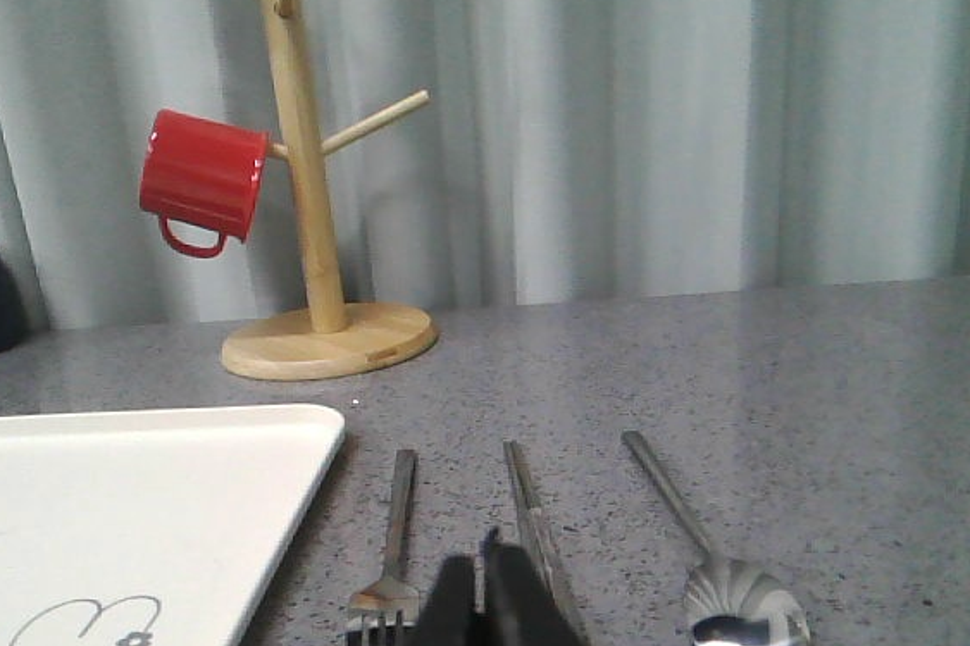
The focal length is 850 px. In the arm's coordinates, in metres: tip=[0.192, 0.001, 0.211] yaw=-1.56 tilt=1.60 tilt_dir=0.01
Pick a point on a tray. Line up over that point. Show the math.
Tray: pixel (99, 488)
Going straight down, the gripper lands: below the picture
Gap right in the picture ≈ -0.190 m
Gap up in the picture ≈ 0.265 m
Picture right, in the arm's axes = (cos(yaw), sin(yaw)) = (cos(-1.56), sin(-1.56)) = (0.011, -1.000)
Picture up, in the arm's axes = (-sin(yaw), cos(yaw)) = (1.000, 0.011)
Move = gap right · picture right + gap up · picture up = -0.190 · (0.011, -1.000) + 0.265 · (1.000, 0.011) = (0.263, 0.193) m
Target = tip + move = (0.192, 0.001) + (0.263, 0.193) = (0.455, 0.194) m
Distance to move = √(0.263² + 0.193²) = 0.326 m
Lined up to begin with (within 0.02 m)? 0.326 ≥ 0.02, so no
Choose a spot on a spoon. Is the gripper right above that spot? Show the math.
Spoon: pixel (750, 617)
Going straight down, the gripper lands: below the picture
Gap right in the picture ≈ 0.077 m
Gap up in the picture ≈ 0.138 m
Picture right, in the arm's axes = (cos(yaw), sin(yaw)) = (cos(-1.56), sin(-1.56)) = (0.011, -1.000)
Picture up, in the arm's axes = (-sin(yaw), cos(yaw)) = (1.000, 0.011)
Move = gap right · picture right + gap up · picture up = 0.077 · (0.011, -1.000) + 0.138 · (1.000, 0.011) = (0.139, -0.075) m
Target = tip + move = (0.192, 0.001) + (0.139, -0.075) = (0.331, -0.074) m
Distance to move = √(0.139² + (-0.075)²) = 0.158 m
Lined up (within 0.02 m)? 0.158 ≥ 0.02, so no
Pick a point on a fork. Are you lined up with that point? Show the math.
Fork: pixel (386, 583)
Going straight down, the gripper lands: below the picture
Gap right in the picture ≈ -0.040 m
Gap up in the picture ≈ 0.152 m
Picture right, in the arm's axes = (cos(yaw), sin(yaw)) = (cos(-1.56), sin(-1.56)) = (0.011, -1.000)
Picture up, in the arm's axes = (-sin(yaw), cos(yaw)) = (1.000, 0.011)
Move = gap right · picture right + gap up · picture up = -0.040 · (0.011, -1.000) + 0.152 · (1.000, 0.011) = (0.152, 0.042) m
Target = tip + move = (0.192, 0.001) + (0.152, 0.042) = (0.344, 0.043) m
Distance to move = √(0.152² + 0.042²) = 0.158 m
Lined up (within 0.02 m)? 0.158 ≥ 0.02, so no
